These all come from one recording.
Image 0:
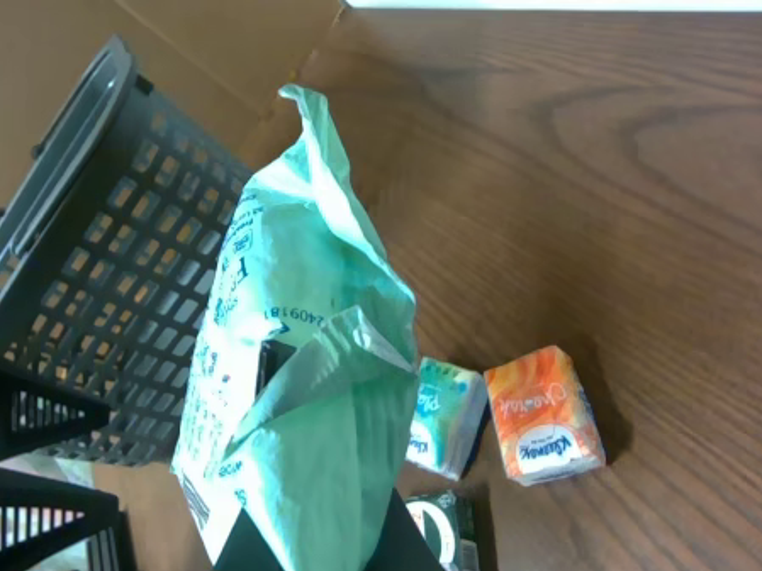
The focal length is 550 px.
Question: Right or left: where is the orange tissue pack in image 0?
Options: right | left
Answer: right

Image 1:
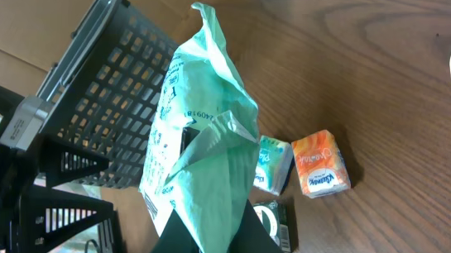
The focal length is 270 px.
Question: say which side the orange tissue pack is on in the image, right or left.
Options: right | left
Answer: right

